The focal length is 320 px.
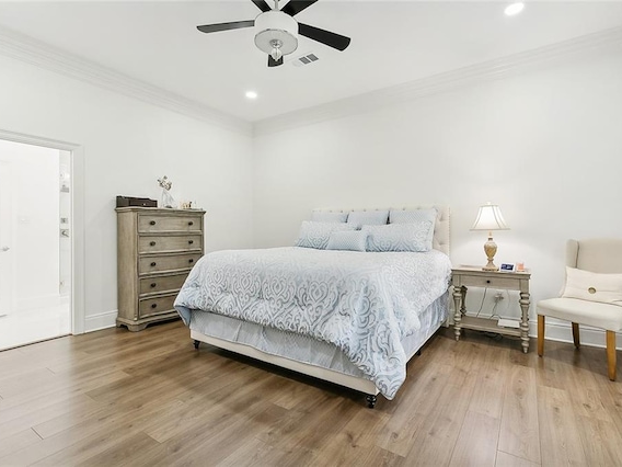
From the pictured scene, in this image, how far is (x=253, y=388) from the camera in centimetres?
221

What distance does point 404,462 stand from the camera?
147 centimetres

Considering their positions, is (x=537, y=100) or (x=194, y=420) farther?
(x=537, y=100)

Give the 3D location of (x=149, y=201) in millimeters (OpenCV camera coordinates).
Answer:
(-1893, -379, 3822)

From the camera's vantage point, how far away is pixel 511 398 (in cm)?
201

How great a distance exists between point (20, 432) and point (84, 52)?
11.0ft

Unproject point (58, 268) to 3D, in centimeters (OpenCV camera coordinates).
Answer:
(-395, 54, 514)

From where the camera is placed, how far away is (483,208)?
3138 mm

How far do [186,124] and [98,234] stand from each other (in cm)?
186

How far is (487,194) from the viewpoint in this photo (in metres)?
3.44

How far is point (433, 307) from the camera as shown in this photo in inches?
115

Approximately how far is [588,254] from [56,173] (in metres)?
6.82

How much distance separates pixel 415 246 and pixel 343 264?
131cm

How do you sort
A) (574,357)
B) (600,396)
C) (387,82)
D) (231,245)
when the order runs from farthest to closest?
(231,245) > (387,82) > (574,357) > (600,396)

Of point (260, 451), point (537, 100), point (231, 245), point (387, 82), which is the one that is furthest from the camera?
point (231, 245)

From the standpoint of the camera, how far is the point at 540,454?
1.51m

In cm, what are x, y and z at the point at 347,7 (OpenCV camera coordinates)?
(29, -178, 253)

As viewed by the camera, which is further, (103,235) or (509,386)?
(103,235)

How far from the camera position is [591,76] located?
2.93 meters

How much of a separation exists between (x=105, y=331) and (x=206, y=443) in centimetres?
251

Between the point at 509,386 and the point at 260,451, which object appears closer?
the point at 260,451

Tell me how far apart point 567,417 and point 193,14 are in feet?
12.6

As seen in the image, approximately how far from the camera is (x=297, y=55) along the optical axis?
3.29m
